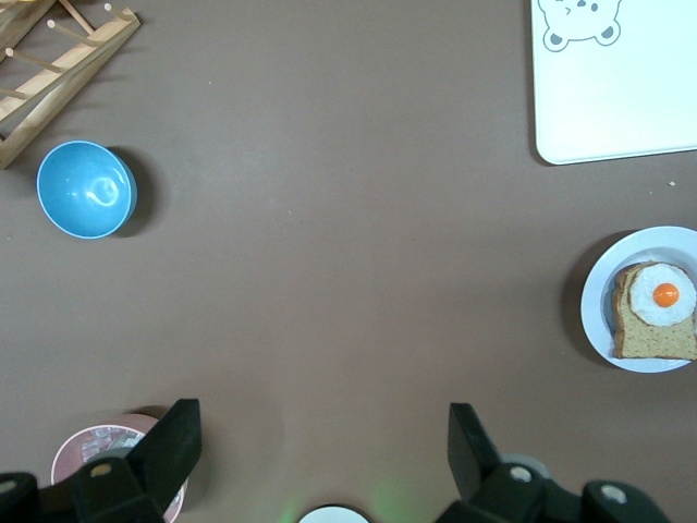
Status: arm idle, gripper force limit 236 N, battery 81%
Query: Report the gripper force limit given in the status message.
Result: 236 N
Query: Camera distance of the pale lavender plate near (x=597, y=311)?
Result: 62.1 centimeters
Query: Depth estimate for the spot at (x=358, y=235), please.
Result: 63.8 centimeters
Query: What depth does the camera see the spot at (x=234, y=147) at?
Result: 62.1 centimeters
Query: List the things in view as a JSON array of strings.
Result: ["wooden rack with pegs", "blue bowl", "white board with a bear drawing", "plate", "slice of bread", "fried egg", "pink container with clear pieces", "white rounded object", "black gripper fingers"]
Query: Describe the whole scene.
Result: A grey-brown surface is seen from above, with a blue bowl and part of a wooden rack on the left, and a white board with a bear drawing and a plate of bread topped with an egg on the right. Two black gripper fingers reach in from the bottom, near a pink container holding clear pieces and a white rounded object that is partly cut off.
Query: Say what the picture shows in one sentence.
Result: A robot gripper is over a grey-brown surface with a few kitchen items spread around its edges, including a blue bowl and a plate of bread and egg.
Query: From where the camera stands, is the spot at (x=143, y=203) or the spot at (x=112, y=475) closer?
Result: the spot at (x=112, y=475)
